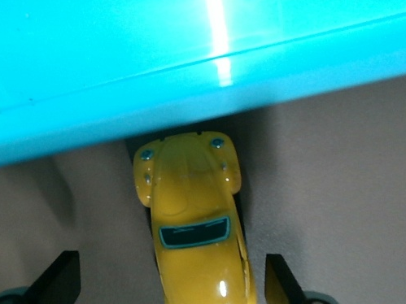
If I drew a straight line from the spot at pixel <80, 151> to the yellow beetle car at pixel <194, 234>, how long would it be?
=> 7.0 centimetres.
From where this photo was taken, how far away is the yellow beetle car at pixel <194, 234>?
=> 13.9 centimetres.
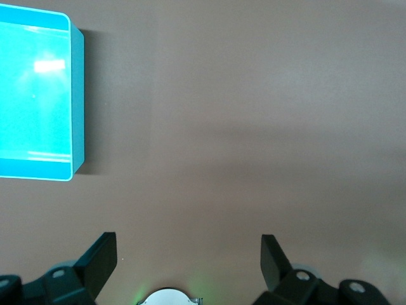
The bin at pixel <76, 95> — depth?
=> 51.0 centimetres.
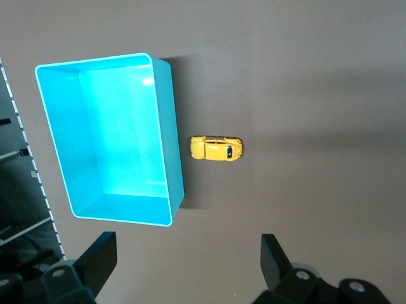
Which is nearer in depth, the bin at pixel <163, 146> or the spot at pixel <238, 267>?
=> The bin at pixel <163, 146>.
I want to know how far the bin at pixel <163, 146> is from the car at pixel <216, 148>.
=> 10.5 centimetres.
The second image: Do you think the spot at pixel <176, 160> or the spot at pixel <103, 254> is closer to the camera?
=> The spot at pixel <103, 254>.
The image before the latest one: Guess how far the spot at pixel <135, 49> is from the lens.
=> 56.3 centimetres.
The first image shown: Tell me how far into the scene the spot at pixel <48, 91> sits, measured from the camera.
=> 14.6 centimetres.
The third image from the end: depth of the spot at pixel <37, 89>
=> 14.6 centimetres.
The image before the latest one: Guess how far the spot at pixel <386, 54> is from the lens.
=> 64.0 centimetres.
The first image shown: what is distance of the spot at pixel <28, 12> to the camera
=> 13.8 centimetres.
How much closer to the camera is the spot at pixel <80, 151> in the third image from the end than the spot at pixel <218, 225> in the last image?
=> 41.8 centimetres.
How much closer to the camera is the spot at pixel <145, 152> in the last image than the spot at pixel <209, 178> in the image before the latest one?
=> 9.4 centimetres.
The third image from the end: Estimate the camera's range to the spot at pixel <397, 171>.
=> 16.7 centimetres.
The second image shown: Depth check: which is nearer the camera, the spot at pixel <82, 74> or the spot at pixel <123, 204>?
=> The spot at pixel <82, 74>.
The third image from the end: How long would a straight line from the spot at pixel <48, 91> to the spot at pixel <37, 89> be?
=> 0.5 centimetres.
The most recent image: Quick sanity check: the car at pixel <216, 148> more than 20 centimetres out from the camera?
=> Yes.
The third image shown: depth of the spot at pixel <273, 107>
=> 46.3 centimetres.
